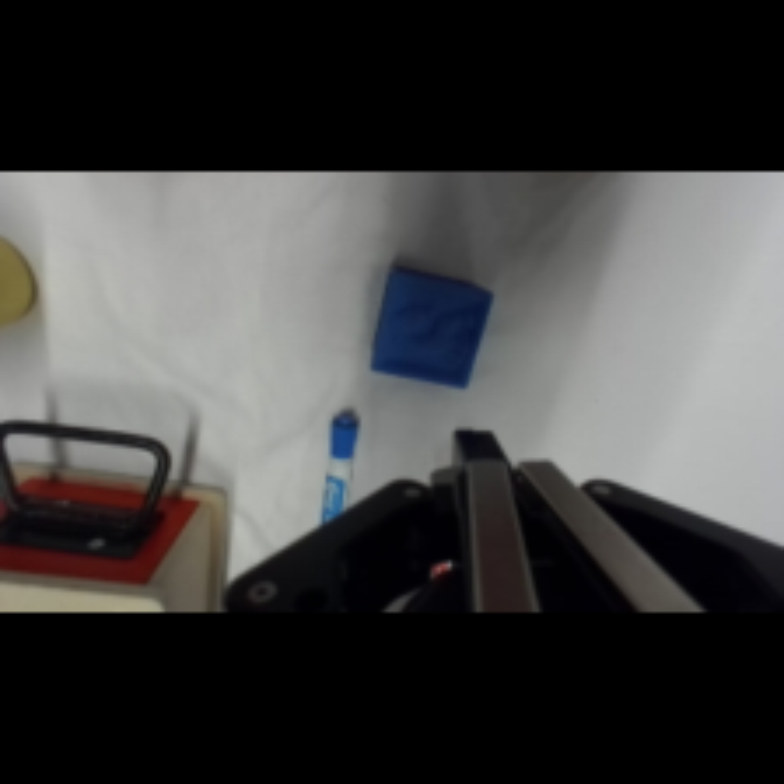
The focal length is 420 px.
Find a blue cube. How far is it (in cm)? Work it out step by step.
Position in the image: (432, 327)
Opposite edges: (417, 381), (443, 279)
Size in pixels = √((443 - 417)² + (381 - 279)²) = 105 px
Physical size ≈ 5.4 cm
Distance from the camera = focal length · physical size / size in pixels = 420 · 5.4 / 105 = 21.6 cm
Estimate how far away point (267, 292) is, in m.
0.262
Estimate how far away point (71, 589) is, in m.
0.208
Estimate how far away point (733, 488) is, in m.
0.316
